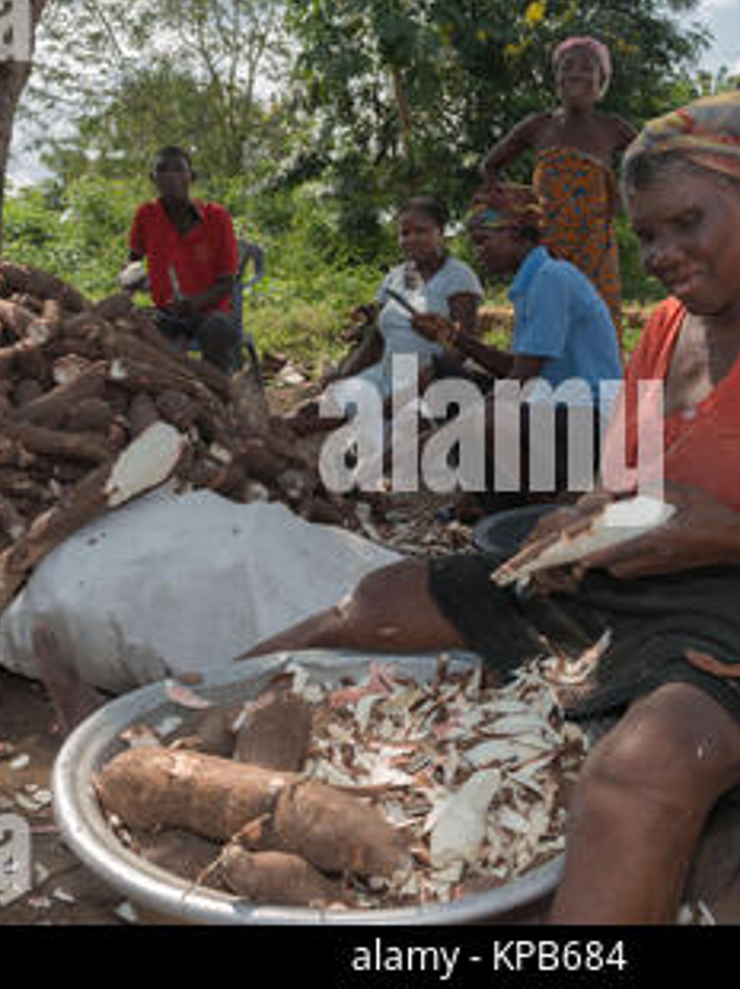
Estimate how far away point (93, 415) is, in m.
2.63
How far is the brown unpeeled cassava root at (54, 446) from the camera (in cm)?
252.1
